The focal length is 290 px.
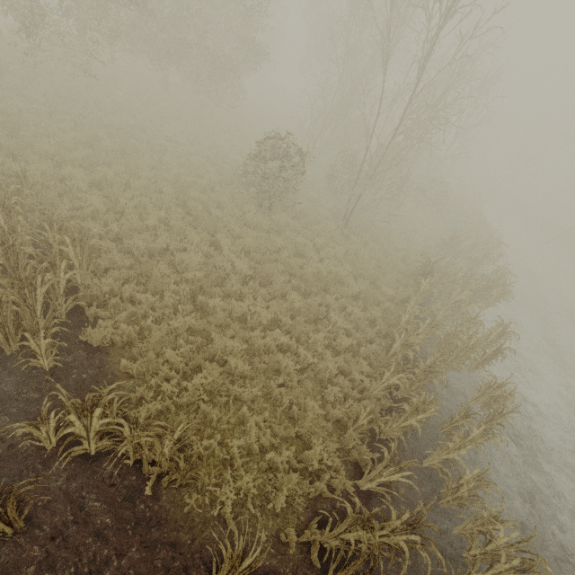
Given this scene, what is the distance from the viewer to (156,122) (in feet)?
52.2

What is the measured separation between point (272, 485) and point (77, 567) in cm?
287

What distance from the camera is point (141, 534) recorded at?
13.7 feet

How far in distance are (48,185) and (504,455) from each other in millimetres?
15392

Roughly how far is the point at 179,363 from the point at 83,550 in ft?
9.49

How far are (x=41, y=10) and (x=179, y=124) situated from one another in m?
6.42

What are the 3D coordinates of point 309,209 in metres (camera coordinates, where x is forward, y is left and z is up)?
(13.98, -1.07, 3.78)

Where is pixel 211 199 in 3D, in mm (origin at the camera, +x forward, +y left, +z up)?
(11742, 3101, 3614)

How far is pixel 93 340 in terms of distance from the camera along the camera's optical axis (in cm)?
562

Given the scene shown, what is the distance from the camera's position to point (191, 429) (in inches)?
210

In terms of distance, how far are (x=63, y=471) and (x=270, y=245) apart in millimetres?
8188

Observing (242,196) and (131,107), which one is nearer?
(242,196)

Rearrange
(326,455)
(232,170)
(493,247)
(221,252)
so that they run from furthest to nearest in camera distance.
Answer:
(493,247), (232,170), (221,252), (326,455)

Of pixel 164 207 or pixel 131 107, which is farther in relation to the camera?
pixel 131 107

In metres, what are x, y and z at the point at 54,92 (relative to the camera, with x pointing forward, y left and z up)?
(13.64, 11.06, 9.23)

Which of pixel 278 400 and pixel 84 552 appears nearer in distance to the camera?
pixel 84 552

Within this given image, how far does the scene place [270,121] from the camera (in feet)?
86.2

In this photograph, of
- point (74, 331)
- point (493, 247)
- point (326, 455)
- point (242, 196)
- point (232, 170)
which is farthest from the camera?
point (493, 247)

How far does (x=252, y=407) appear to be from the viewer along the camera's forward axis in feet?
20.2

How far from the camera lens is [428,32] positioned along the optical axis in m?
9.93

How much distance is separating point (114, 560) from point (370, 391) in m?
5.66

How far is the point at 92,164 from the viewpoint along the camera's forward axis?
1044cm

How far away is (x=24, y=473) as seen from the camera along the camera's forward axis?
4.19 metres
